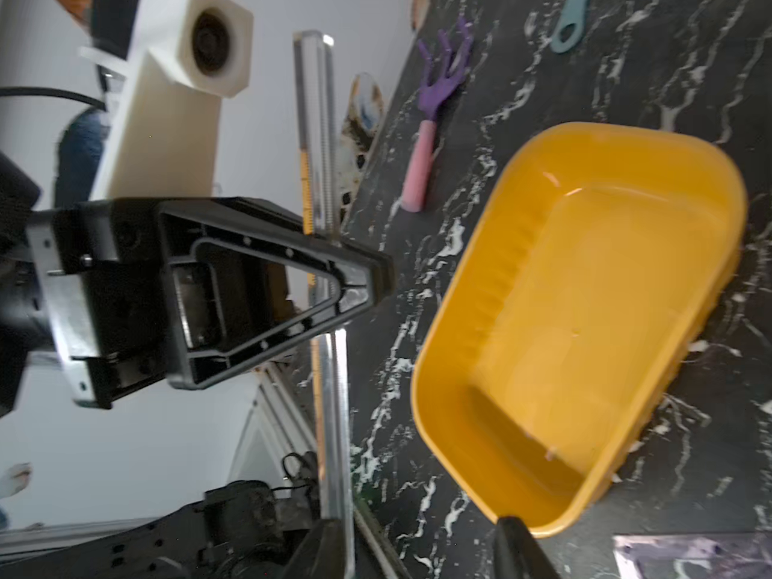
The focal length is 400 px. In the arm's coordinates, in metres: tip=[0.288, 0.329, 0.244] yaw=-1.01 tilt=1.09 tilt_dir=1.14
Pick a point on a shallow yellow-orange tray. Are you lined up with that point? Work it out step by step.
Shallow yellow-orange tray: at (599, 263)
Where the gripper would land if lowered straight down: (700, 503)
Offset right in the picture ≈ -0.032 m
Offset up in the picture ≈ 0.160 m
Picture right, in the arm's axes = (cos(yaw), sin(yaw)) = (cos(-1.01), sin(-1.01)) = (0.532, -0.847)
Picture up, in the arm's axes = (-sin(yaw), cos(yaw)) = (0.847, 0.532)
Move = offset right · picture right + offset up · picture up = -0.032 · (0.532, -0.847) + 0.160 · (0.847, 0.532) = (0.118, 0.112) m
New position = tip + move = (0.288, 0.329) + (0.118, 0.112) = (0.406, 0.441) m
Distance to move = √(0.118² + 0.112²) = 0.163 m
Lined up (within 0.02 m)? 0.163 ≥ 0.02, so no
